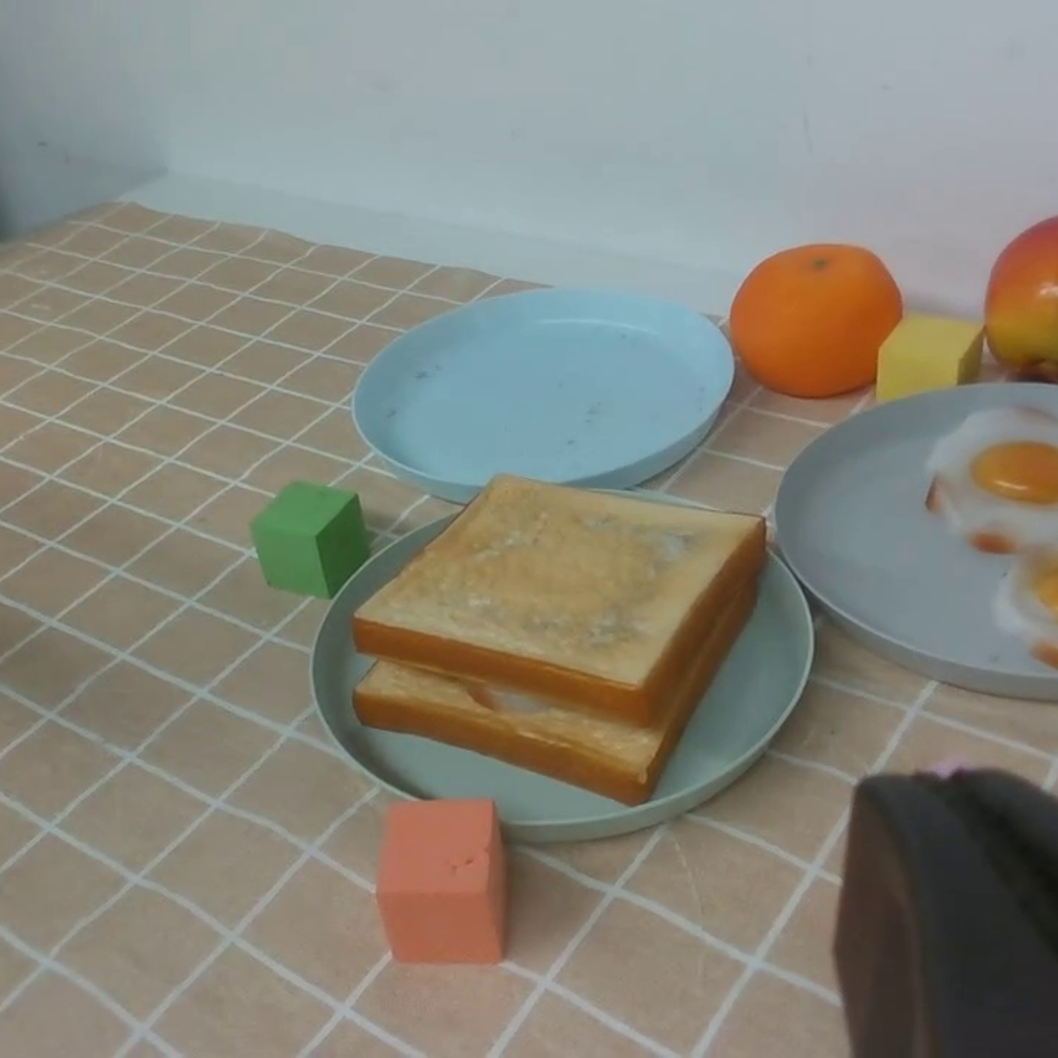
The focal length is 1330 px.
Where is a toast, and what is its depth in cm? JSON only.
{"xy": [559, 600], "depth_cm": 47.4}
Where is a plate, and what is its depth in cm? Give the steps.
Pixel: (559, 387)
Endpoints: (353, 408), (732, 374)
Size in pixels = sqrt((732 - 353)^2 + (408 - 374)^2) = 381 px
True size: about 18.6 cm
Distance = focal length * true size / size in pixels = 1330 * 18.6 / 381 = 64.9 cm
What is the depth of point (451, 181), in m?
0.84
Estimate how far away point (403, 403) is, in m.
0.69
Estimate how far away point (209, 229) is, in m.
0.92
